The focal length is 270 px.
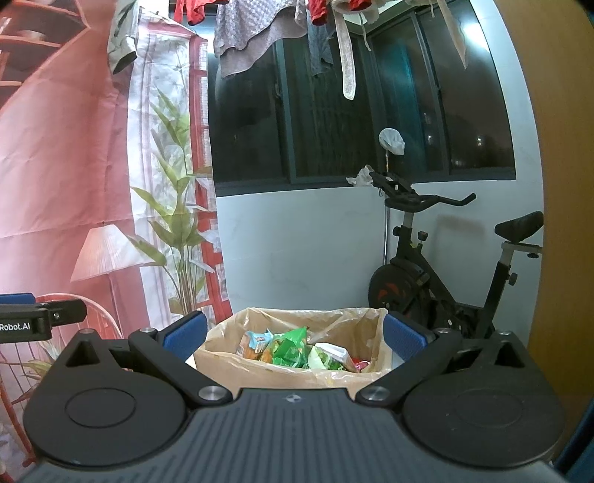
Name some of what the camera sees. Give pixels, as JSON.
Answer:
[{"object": "orange wall", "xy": [564, 222]}]

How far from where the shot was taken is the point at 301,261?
1.531m

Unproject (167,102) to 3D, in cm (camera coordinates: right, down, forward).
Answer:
(-41.8, -47.1, 75.9)

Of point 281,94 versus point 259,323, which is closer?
point 259,323

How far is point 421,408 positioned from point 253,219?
1364 mm

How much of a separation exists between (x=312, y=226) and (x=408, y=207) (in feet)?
1.876

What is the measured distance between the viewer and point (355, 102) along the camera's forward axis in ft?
5.878

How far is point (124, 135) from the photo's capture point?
62.4 centimetres

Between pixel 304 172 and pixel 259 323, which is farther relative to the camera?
pixel 304 172

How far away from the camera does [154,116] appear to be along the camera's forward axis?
0.716m

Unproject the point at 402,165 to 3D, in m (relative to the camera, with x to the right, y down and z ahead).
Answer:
(0.762, -0.552, 1.780)

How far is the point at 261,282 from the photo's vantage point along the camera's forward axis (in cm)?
141.8

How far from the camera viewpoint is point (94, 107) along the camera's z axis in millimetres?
515

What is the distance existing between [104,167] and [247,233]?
2.784ft

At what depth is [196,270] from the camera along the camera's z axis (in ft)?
2.997

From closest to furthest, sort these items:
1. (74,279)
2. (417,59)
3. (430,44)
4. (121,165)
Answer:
1. (74,279)
2. (121,165)
3. (430,44)
4. (417,59)

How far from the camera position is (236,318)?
1.726 ft

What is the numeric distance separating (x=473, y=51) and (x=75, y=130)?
1.868m
